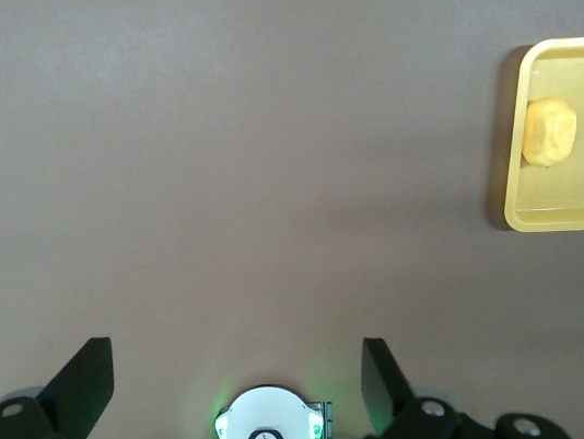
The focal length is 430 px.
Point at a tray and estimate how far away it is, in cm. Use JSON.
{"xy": [557, 215], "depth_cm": 60.9}
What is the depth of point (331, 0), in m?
0.56
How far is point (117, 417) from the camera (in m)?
0.74
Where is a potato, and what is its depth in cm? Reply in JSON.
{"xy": [548, 133], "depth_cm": 55.2}
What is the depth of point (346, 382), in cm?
70.6
